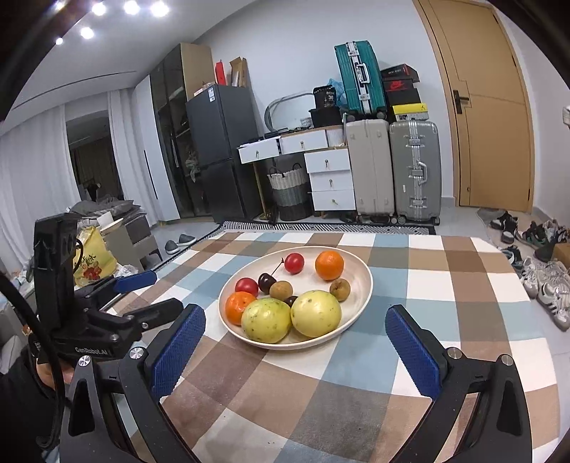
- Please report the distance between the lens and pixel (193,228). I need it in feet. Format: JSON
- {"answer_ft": 9.0}
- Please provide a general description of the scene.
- The photo shows an indoor room in which a round plate of fruit rests on a surface with a striped, multicoloured pattern. Behind it are a dark refrigerator, a white set of drawers, several suitcases and a wooden door, with footwear on the floor at the right. A black camera-like device and dark gripper parts with blue pads appear in the foreground.
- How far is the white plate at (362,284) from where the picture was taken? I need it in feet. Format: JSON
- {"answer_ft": 1.0}
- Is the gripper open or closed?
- It is open.
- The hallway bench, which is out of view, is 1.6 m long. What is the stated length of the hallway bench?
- The stated length of the hallway bench is 1.6 m.
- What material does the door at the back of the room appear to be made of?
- The door appears to be made of wood.
